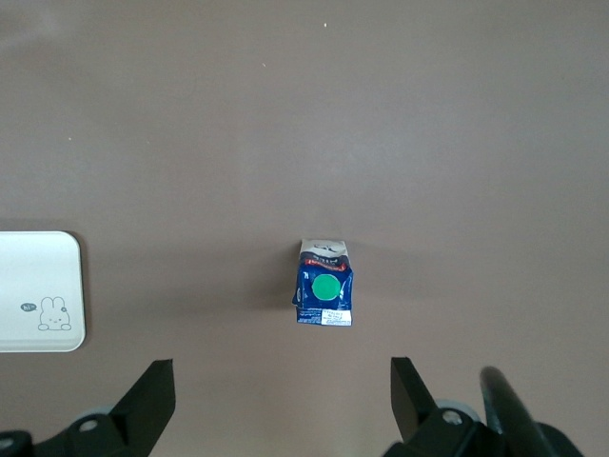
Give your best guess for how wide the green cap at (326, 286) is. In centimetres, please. 3.4 cm
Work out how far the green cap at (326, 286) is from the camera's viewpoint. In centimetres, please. 45.2 cm
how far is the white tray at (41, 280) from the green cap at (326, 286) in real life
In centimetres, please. 53.8 cm
